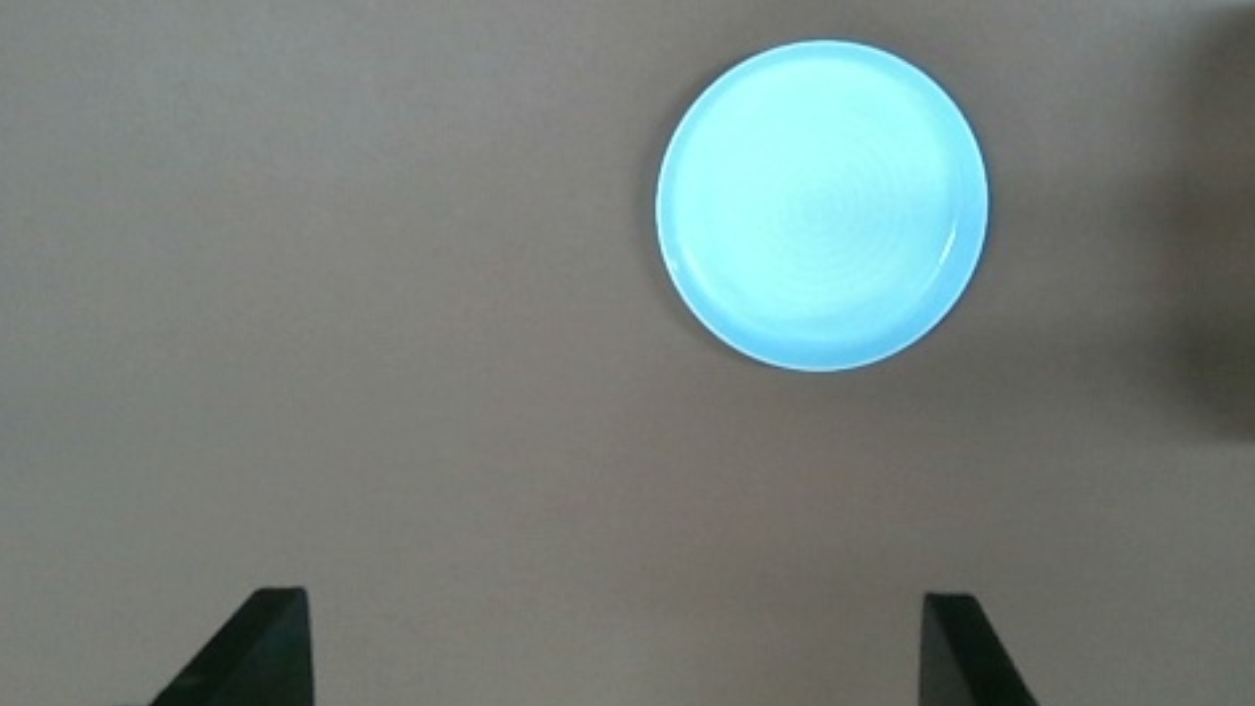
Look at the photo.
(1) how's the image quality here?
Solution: it's a bit soft and grainy, and the brightest area looks washed out.
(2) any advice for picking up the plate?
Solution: grip it gently by the rim and keep it level, since it could chip or break if dropped.
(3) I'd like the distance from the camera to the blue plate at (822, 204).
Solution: The camera sees the blue plate at (822, 204) at a depth of 59.7 centimeters.
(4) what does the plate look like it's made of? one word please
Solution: ceramic
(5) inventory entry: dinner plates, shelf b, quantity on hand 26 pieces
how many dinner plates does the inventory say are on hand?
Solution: the inventory lists 26 pieces on hand.
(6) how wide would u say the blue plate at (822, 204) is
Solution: Width-wise, the blue plate at (822, 204) comes in at 18.7 centimeters.
